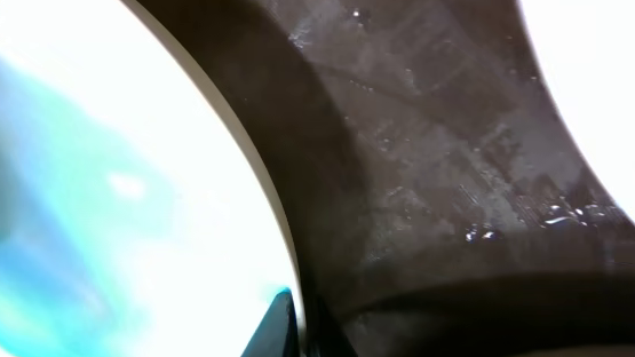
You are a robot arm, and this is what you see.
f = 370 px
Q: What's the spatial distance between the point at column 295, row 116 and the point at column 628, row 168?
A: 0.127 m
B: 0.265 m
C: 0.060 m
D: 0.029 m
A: C
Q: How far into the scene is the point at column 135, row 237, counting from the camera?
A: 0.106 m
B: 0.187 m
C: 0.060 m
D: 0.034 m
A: A
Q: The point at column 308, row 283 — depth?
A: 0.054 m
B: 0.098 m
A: B
